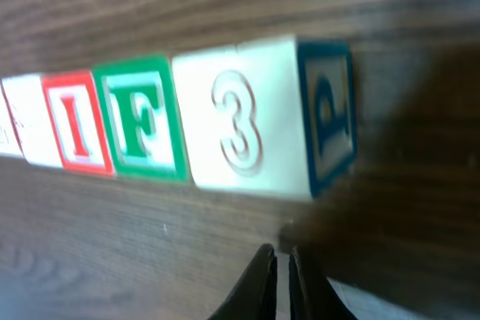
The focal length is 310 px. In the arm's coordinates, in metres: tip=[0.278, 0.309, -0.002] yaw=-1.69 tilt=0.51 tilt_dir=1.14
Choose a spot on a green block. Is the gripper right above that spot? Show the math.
Green block: pixel (133, 80)
Where the gripper would land: (291, 249)
Offset right in the image ≈ -0.027 m
Offset up in the image ≈ 0.055 m
Image right, in the arm's axes = (cos(yaw), sin(yaw)) = (cos(-1.69), sin(-1.69)) = (-0.119, -0.993)
Image up, in the arm's axes = (-sin(yaw), cos(yaw)) = (0.993, -0.119)
Move = offset right × image right + offset up × image up = -0.027 × (-0.119, -0.993) + 0.055 × (0.993, -0.119) = (0.058, 0.020) m
Goal = tip + move = (0.278, 0.309) + (0.058, 0.020) = (0.336, 0.329) m
Distance to move = √(0.058² + 0.020²) = 0.061 m
Lined up (within 0.02 m)? 0.061 ≥ 0.02, so no
